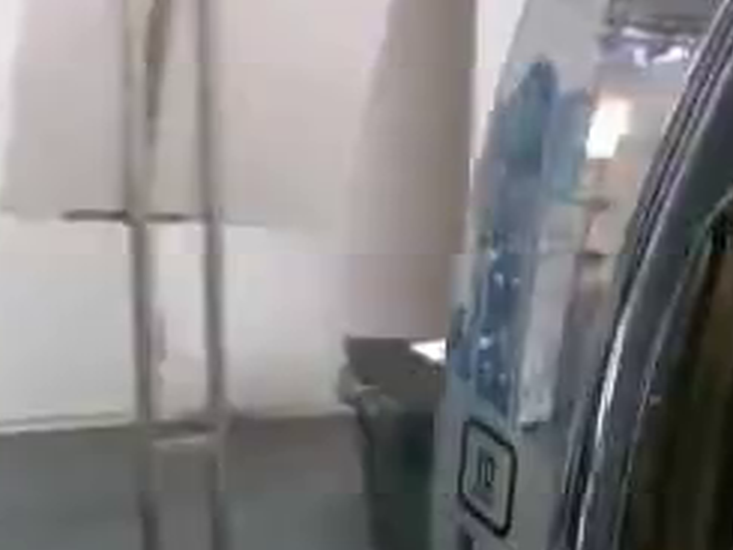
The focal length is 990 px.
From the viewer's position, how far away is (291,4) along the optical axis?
1589 mm

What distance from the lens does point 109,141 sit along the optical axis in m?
1.427

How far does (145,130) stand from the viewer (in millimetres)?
1460

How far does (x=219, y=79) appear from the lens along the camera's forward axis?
5.080 ft

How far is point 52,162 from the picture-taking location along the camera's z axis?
137.2 cm

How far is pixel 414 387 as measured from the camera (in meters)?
1.620

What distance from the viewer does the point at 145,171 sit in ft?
4.822
